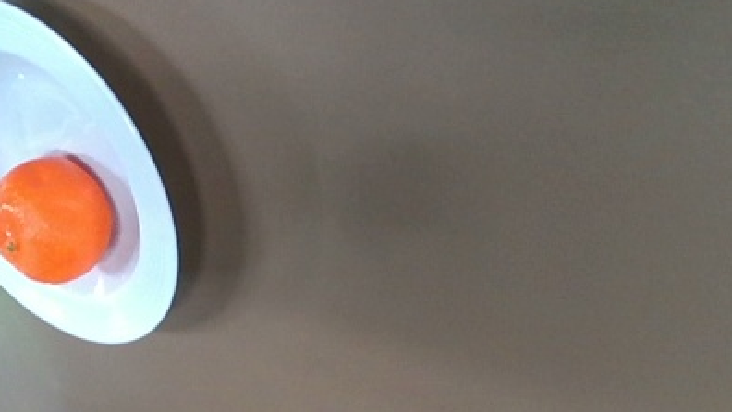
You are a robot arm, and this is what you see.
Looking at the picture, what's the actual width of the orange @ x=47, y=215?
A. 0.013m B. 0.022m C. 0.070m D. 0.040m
C
